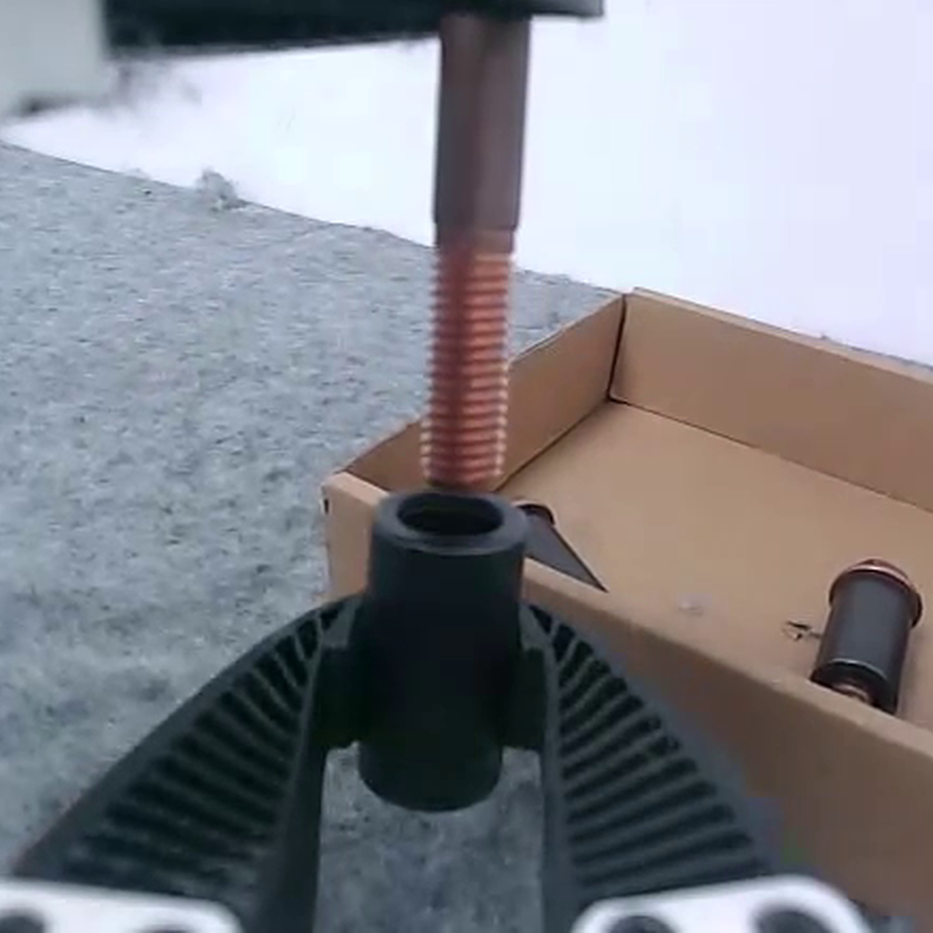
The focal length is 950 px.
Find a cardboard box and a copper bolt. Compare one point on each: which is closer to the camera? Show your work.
Cardboard box: pixel (721, 460), depth ≈ 30.4 cm
Copper bolt: pixel (485, 52), depth ≈ 9.5 cm
Depths: 9.5 < 30.4
Answer: copper bolt
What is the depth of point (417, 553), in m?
0.105
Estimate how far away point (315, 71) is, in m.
0.480
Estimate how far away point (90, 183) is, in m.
0.543
